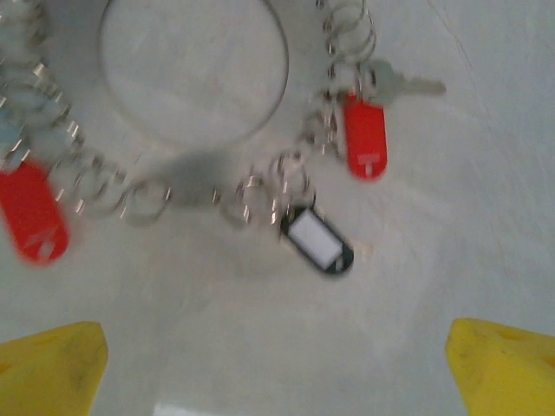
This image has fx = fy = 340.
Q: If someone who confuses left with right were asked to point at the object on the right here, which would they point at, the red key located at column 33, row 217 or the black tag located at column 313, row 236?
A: the red key
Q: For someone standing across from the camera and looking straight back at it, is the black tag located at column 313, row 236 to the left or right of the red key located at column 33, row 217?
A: left
